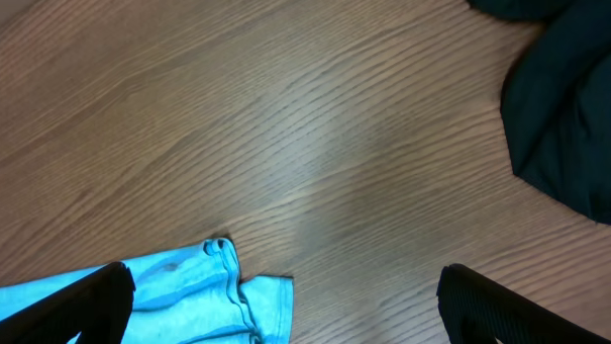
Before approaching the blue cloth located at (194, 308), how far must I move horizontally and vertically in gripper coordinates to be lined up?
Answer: left by 115 mm, down by 266 mm
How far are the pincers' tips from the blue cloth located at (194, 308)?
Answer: 366 mm
